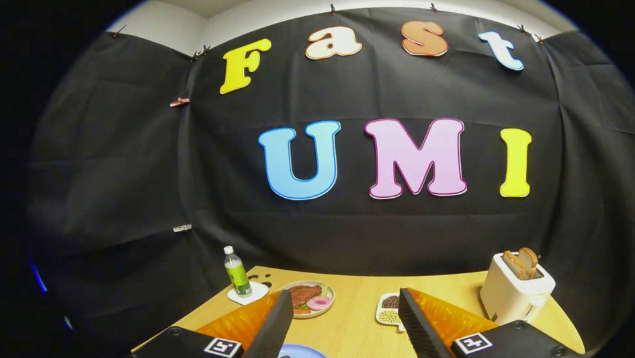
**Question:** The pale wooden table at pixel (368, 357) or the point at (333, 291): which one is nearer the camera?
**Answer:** The pale wooden table at pixel (368, 357)

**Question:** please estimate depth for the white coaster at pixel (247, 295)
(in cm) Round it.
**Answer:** 64 centimeters

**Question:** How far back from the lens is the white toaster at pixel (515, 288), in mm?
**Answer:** 258 millimeters

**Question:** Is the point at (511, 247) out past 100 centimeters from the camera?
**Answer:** No

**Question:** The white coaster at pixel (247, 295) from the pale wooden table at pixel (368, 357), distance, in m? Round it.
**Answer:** 0.48 meters

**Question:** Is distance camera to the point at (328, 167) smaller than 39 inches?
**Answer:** Yes

